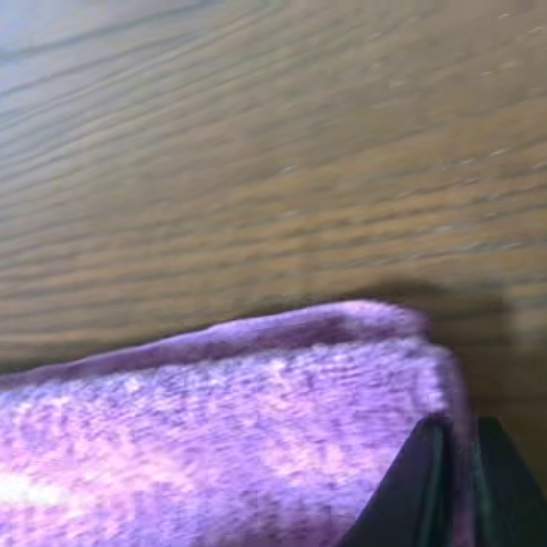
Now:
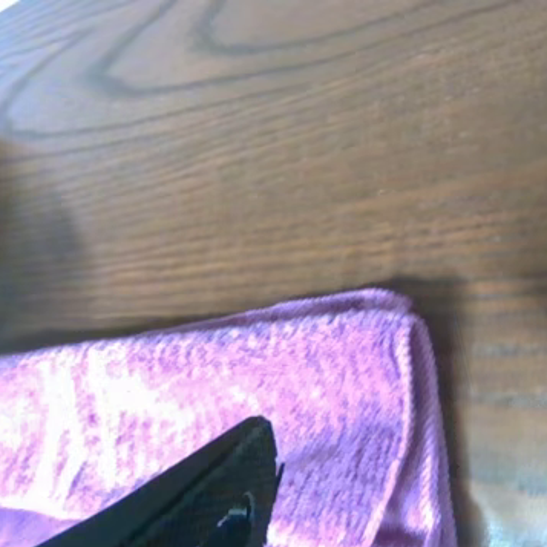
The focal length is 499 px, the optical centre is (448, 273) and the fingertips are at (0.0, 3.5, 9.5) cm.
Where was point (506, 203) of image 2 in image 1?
[456, 176]
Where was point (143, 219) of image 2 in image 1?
[7, 217]
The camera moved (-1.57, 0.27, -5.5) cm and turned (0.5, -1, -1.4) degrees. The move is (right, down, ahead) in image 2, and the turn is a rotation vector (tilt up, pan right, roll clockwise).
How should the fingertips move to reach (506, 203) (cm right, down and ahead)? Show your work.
Same point in image 1: (456, 176)
Lens distortion: small
Without the rotation = (456, 176) rotated by (-0.5, 1, 1.4) degrees = (467, 181)
Disparity in x = 467 - 506 = -39 px
Pixels from centre = 467 - 448 = 19 px
Depth = (focal length × move right - pixels from centre × move ahead) / disparity = (499 × (-1.57) - 19 × (-5.5)) / (-39) = (-783.43 - (-104.5)) / (-39) = -678.93 / (-39) = 17.4 cm
Right of the camera = (x - centre x) × depth / focal length = (506 - 448) × 17.4 / 499 = 2.0 cm
Down from the camera = (y - centre y) × depth / focal length = (203 - 273) × 17.4 / 499 = -2.4 cm
Offset = (right, down, depth) - fingertips = (2.0, -2.4, 17.4) - (0.0, 3.5, 9.5) = (2.0, -5.9, 7.9) cm
Would the fingertips close on that exact spot? no
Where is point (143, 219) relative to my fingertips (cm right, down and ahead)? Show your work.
Same point in image 1: (7, 217)
Lens distortion: small
Without the rotation = (7, 217) rotated by (-0.5, 1, 1.4) degrees = (24, 212)
Disparity in x = 24 - 143 = -119 px
Pixels from centre = 24 - 448 = -424 px
Depth = (focal length × move right - pixels from centre × move ahead) / disparity = (499 × (-1.57) - (-424) × (-5.5)) / (-119) = (-783.43 - 2332) / (-119) = -3115.43 / (-119) = 26.2 cm
Right of the camera ≈ -16.3 cm
Down from the camera ≈ -2.8 cm
Offset = (right, down, depth) - fingertips = (-16.3, -2.8, 26.2) - (0.0, 3.5, 9.5) = (-16.3, -6.3, 16.7) cm
Would the fingertips close on that exact spot? no
